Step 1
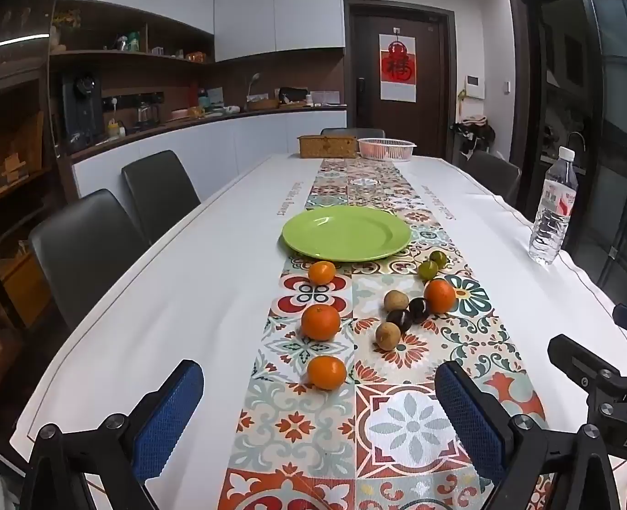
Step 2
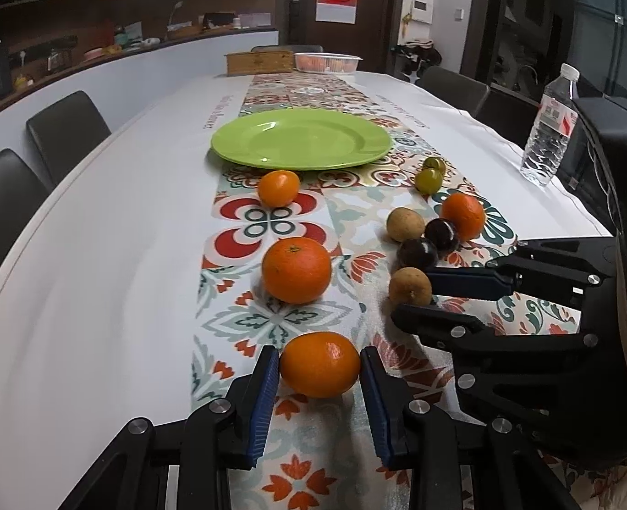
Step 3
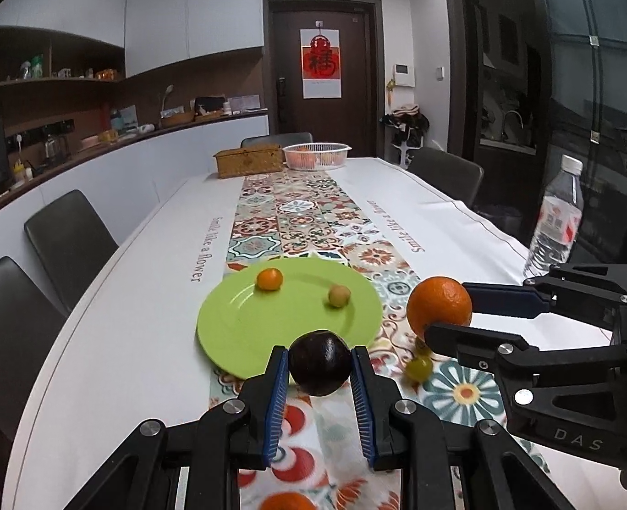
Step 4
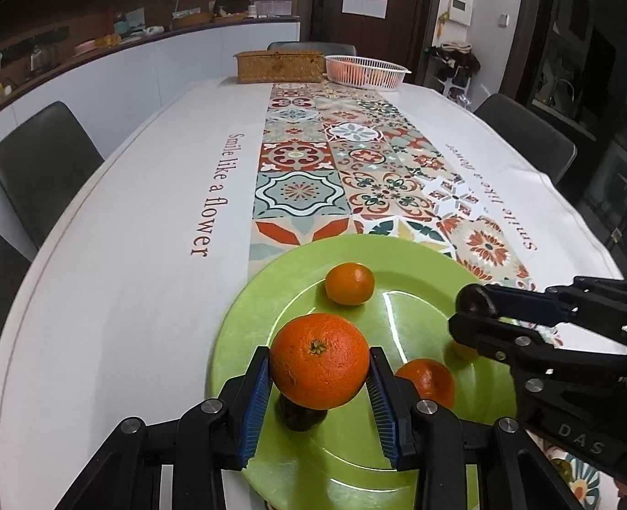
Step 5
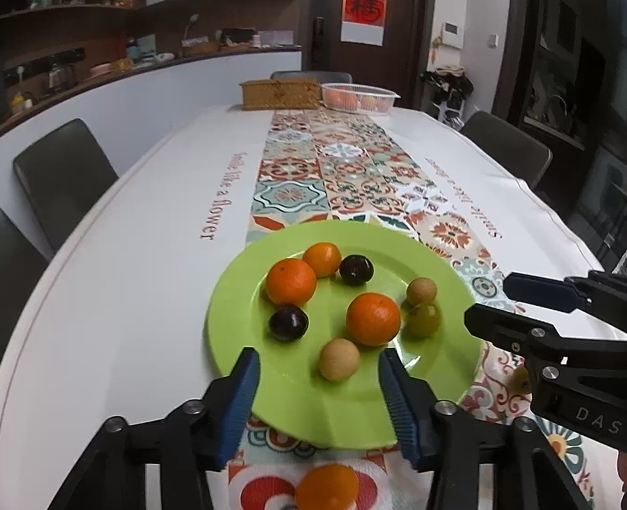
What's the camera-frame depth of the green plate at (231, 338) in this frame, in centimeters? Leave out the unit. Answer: 19.0
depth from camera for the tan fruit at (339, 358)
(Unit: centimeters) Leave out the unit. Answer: 17.0
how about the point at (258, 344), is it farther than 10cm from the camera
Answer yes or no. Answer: Yes
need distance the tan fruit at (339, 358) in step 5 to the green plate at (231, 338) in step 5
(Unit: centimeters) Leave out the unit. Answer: 7.9
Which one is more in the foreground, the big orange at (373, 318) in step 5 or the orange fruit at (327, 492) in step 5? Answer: orange fruit
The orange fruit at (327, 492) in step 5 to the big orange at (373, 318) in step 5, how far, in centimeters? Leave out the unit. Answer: 11.6
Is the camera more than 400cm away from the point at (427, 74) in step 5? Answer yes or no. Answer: No
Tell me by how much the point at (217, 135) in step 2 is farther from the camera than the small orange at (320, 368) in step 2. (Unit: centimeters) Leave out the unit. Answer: 21.6
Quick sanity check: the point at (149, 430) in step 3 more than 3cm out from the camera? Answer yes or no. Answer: Yes
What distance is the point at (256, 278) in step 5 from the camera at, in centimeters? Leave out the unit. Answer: 23.9
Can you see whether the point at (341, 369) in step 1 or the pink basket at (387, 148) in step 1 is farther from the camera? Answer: pink basket at (387, 148) in step 1
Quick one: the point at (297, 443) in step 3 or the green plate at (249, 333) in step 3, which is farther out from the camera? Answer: green plate at (249, 333) in step 3
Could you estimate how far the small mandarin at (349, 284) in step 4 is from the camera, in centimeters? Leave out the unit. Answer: 18.6
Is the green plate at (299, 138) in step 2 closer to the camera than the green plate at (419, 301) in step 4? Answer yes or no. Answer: No
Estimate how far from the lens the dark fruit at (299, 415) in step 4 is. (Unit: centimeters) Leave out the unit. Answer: 13.0
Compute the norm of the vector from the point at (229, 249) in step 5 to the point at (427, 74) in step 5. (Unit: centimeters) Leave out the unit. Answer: 222.7
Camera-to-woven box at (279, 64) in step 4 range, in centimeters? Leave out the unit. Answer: 68.5
